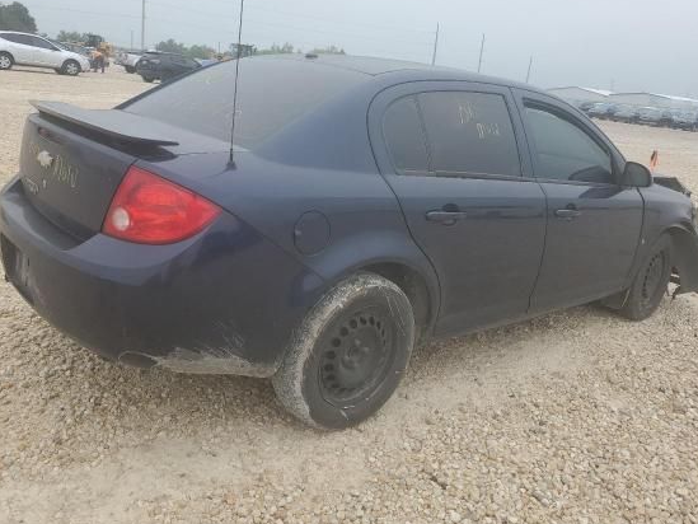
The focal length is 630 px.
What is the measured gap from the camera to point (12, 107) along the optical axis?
12.3m

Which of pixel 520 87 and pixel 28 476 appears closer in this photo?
pixel 28 476

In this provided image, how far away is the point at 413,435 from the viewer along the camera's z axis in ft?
9.33

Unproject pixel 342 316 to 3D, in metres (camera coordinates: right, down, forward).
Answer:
(-0.02, 0.22, 2.56)

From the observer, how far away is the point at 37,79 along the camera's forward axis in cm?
2077

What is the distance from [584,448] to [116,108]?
2801 millimetres

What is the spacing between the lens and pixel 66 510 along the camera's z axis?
2186 mm

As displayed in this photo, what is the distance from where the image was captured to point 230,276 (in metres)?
2.25

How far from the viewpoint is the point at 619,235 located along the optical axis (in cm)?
397

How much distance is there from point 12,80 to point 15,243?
19.0m

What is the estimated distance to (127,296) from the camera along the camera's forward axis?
2174mm

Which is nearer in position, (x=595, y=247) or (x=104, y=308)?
(x=104, y=308)

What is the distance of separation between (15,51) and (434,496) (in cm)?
2587

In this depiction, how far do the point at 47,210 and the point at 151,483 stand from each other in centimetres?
116

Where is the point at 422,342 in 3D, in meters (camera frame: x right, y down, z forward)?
(0.36, 0.39, 3.07)

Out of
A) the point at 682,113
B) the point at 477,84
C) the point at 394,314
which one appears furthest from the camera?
the point at 682,113

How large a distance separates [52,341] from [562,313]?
329cm

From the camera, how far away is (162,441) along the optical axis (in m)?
2.59

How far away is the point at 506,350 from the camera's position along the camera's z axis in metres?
3.82

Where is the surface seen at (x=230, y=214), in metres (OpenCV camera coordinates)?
(-0.41, -0.17, 2.22)

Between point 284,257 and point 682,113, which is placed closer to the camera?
point 284,257

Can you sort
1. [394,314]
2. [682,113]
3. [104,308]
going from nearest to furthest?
[104,308] < [394,314] < [682,113]

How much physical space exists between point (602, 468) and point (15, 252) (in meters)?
2.66
